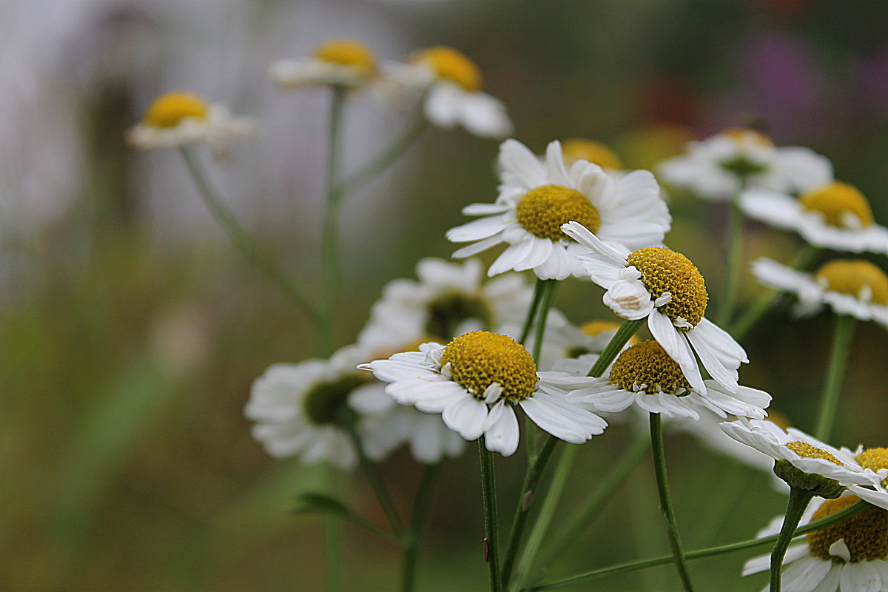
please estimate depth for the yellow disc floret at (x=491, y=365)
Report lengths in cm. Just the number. 8.5
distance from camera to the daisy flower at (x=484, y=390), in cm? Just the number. 8.5
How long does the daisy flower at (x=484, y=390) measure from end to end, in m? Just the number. 0.021
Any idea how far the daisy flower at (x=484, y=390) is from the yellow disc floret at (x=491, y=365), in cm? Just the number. 0.2
